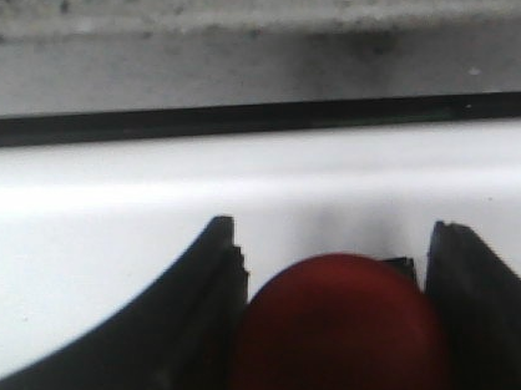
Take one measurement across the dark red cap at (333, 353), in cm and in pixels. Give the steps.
Actual span ≈ 3.5 cm
Edge pixels: (233, 353), (445, 353)
Span in pixels = 445 - 233 = 212 px
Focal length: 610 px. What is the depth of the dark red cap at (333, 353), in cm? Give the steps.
Depth = focal length * actual span / span in pixels = 610 * 3.5 / 212 = 10.1 cm
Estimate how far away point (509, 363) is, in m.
0.080
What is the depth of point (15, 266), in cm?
17.9
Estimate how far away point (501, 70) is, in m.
0.120
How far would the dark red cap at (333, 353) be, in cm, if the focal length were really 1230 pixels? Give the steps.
Depth = focal length * actual span / span in pixels = 1230 * 3.5 / 212 = 20.3 cm
